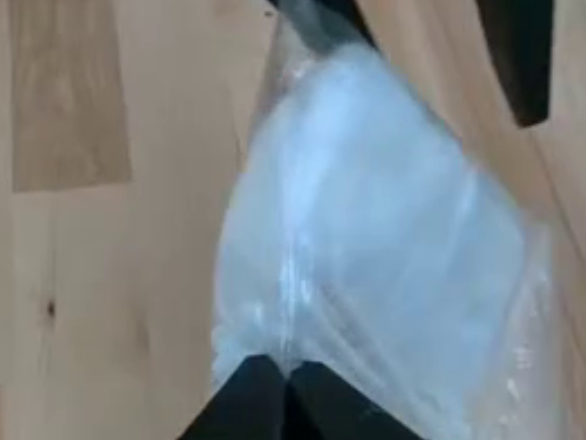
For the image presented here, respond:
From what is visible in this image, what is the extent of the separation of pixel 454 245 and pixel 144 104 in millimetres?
188

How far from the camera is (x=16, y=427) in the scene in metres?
0.232

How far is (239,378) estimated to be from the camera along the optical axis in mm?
94

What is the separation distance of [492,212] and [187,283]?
5.58 inches

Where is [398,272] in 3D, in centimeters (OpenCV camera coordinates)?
(1.8, 1.0, 13.3)

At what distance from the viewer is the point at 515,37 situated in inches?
5.78

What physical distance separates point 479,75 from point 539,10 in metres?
0.182

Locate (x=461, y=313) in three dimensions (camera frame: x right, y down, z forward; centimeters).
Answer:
(3.2, 1.8, 14.4)

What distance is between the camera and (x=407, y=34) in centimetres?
33.0

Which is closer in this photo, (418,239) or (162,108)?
(418,239)

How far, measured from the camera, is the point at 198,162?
0.944 ft

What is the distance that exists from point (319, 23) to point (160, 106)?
16.7 cm

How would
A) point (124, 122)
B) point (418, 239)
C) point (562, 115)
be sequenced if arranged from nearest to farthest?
point (418, 239) < point (124, 122) < point (562, 115)

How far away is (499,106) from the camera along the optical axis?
12.48 inches

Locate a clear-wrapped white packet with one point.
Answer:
(394, 277)

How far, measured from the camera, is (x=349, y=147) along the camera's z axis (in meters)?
0.130

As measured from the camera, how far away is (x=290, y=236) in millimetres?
120
